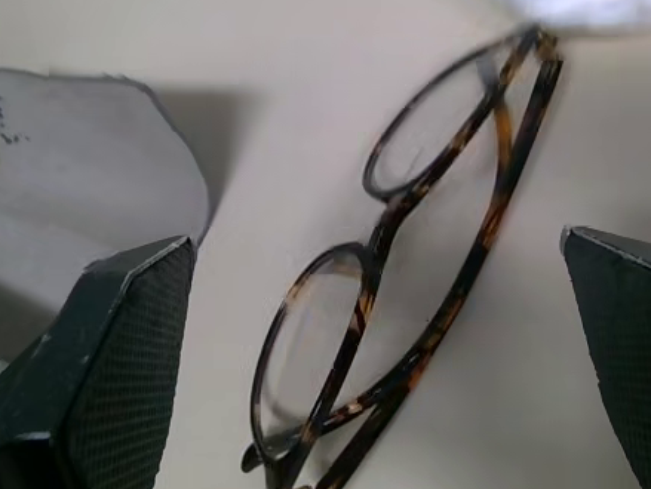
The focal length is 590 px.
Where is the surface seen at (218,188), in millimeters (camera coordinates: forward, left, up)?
(212, 38, 20)

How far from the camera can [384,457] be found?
150mm

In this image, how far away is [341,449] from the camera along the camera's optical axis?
0.15 m

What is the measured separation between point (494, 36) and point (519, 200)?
0.06 meters

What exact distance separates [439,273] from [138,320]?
0.337ft

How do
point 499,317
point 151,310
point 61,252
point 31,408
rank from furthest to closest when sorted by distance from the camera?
point 61,252 → point 499,317 → point 151,310 → point 31,408

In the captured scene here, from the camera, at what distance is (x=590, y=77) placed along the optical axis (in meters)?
0.16

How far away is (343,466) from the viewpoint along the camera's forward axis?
0.484 feet

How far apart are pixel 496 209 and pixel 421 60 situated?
66mm

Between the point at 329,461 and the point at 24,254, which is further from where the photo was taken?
the point at 24,254

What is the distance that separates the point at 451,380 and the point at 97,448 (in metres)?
0.10

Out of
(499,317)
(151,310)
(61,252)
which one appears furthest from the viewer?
(61,252)

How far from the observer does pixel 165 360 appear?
8.6 centimetres

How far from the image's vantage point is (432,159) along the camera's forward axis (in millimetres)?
177

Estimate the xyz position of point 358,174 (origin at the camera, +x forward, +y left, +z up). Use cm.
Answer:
(18.8, -1.1, 2.3)

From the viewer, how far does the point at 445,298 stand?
0.506 feet

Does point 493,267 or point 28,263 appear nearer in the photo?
point 493,267

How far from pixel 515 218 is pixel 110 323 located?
11.9 centimetres

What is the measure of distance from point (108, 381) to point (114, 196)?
186 millimetres

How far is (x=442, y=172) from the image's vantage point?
167mm

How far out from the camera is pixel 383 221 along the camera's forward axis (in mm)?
169

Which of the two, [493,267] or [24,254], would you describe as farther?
[24,254]

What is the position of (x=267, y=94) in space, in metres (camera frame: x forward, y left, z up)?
(0.221, 0.022, 0.057)
